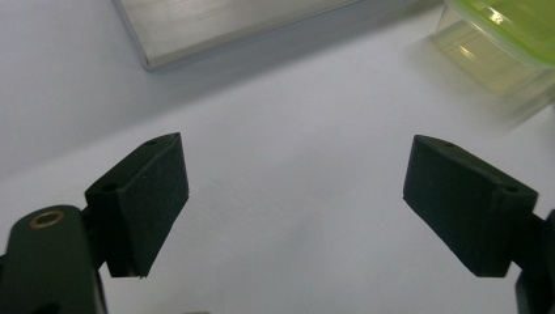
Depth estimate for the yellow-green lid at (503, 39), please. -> roughly 20.5 cm
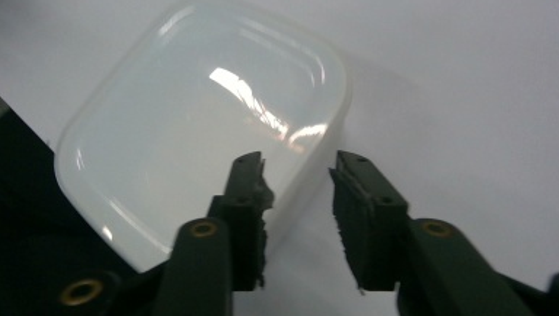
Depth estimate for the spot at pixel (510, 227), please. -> roughly 15.9 cm
